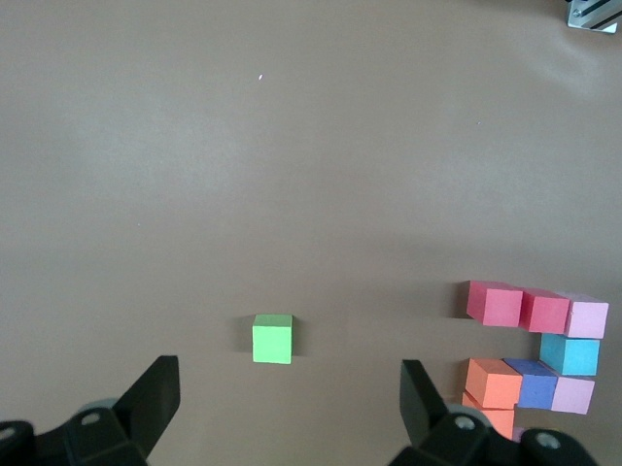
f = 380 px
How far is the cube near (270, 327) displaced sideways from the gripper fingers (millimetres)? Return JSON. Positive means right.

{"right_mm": -57}

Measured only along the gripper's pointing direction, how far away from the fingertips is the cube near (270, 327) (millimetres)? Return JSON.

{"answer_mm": 406}

